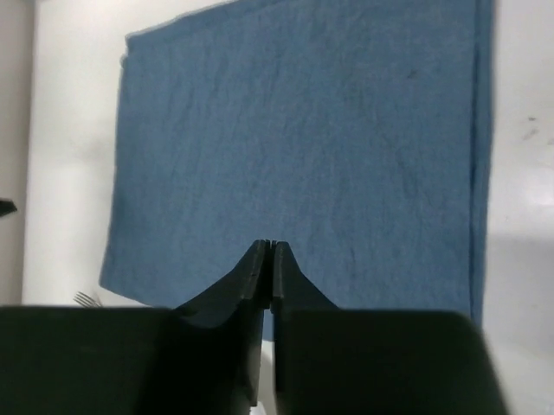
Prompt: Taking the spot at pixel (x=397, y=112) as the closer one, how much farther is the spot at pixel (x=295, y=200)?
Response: around 0.051 m

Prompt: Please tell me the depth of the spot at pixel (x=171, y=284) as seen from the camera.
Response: around 0.434 m

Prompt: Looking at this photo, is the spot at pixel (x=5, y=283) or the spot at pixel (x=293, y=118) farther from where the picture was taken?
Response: the spot at pixel (x=5, y=283)

